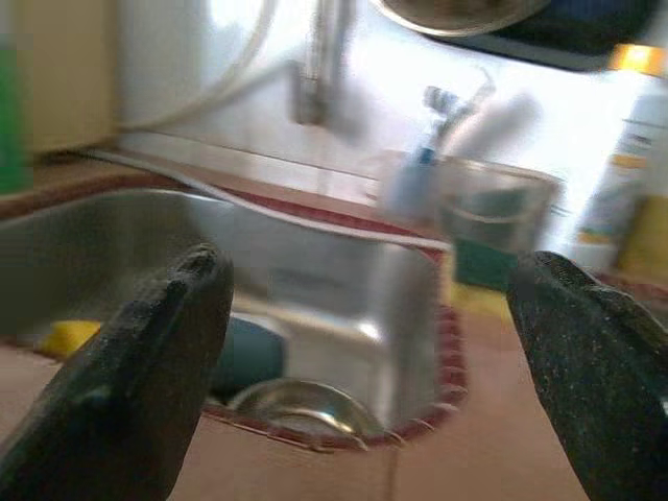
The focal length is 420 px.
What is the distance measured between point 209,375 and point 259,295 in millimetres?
464

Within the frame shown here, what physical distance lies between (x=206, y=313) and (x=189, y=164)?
0.56m

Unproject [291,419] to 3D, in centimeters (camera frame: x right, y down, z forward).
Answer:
(-3.9, 16.0, 38.7)

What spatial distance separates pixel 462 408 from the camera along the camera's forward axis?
9.02 inches

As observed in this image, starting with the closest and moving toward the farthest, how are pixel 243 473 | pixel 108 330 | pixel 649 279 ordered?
pixel 108 330, pixel 243 473, pixel 649 279

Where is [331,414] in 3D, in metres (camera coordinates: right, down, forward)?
(-0.003, 0.163, 0.403)

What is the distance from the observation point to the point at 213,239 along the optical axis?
0.53 meters

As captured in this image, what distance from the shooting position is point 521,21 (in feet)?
1.38

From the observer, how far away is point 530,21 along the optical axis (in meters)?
0.42

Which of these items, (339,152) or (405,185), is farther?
(339,152)

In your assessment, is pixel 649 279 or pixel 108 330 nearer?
pixel 108 330

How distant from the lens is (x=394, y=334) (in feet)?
1.58

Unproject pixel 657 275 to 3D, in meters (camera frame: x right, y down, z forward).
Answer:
(0.367, 0.035, 0.477)

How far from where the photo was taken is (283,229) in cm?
50.5

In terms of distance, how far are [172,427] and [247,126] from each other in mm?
540

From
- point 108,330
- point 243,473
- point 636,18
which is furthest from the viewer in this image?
point 636,18

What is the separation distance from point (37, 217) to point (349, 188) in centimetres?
34.7

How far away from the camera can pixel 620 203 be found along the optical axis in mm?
418

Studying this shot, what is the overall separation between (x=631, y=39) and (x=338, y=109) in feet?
1.02

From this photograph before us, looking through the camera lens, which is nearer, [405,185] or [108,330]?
[108,330]

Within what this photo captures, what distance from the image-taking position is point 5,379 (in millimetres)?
194

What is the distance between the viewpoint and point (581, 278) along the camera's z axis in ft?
0.27

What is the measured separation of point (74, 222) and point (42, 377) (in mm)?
292
